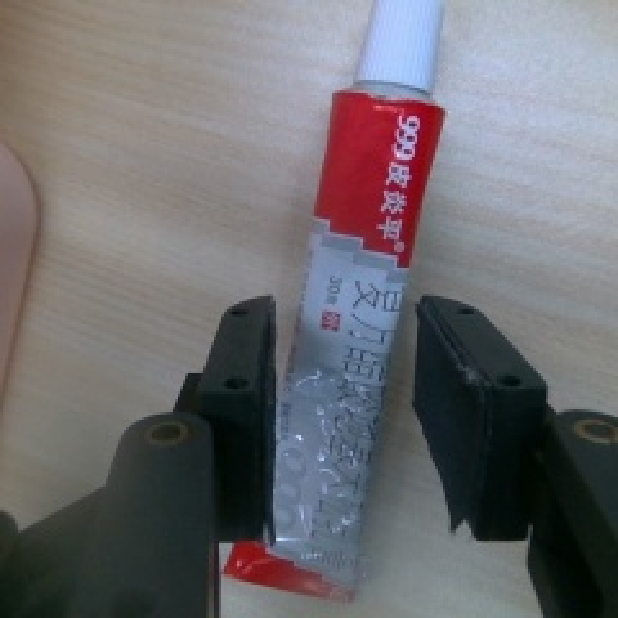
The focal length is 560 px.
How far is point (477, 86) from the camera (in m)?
0.114
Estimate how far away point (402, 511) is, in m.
0.133
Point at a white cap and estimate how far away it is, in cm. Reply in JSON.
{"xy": [405, 68], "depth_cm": 10.1}
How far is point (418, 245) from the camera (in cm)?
12.2
